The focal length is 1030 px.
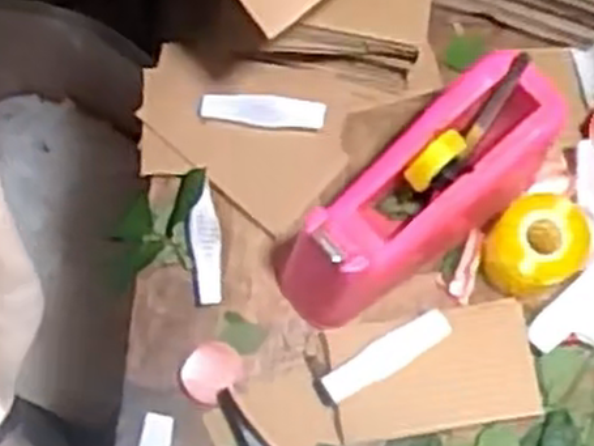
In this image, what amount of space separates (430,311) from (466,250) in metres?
0.056

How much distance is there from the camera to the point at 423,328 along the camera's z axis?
2.298 feet

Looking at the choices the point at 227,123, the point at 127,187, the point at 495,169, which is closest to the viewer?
the point at 495,169

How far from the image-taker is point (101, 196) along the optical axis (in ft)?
4.576

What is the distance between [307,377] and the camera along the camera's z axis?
709 millimetres

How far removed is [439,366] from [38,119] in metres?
0.856

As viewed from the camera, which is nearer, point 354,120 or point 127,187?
point 354,120

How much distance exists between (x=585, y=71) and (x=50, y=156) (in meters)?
0.827

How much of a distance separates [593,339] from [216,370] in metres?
0.260

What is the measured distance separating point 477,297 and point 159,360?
229 mm

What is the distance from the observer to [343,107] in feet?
2.464

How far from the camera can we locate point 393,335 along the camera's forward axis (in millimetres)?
696

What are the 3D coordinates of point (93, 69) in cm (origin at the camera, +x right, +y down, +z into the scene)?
(-26.4, -19.7, 133.6)

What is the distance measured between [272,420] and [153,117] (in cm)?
23.4

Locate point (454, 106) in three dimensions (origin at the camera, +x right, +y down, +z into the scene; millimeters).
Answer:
(102, -75, 681)

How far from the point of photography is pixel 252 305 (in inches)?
28.30

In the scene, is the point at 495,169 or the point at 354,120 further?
the point at 354,120

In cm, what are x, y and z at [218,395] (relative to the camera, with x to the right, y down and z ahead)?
(-5.4, 11.8, 69.8)

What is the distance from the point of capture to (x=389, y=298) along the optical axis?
0.728 m

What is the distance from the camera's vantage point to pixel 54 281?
4.396 feet

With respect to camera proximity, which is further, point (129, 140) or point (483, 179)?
point (129, 140)

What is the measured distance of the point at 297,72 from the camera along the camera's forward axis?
761 mm

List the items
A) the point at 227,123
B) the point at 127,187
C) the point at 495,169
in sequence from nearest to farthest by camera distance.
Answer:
1. the point at 495,169
2. the point at 227,123
3. the point at 127,187
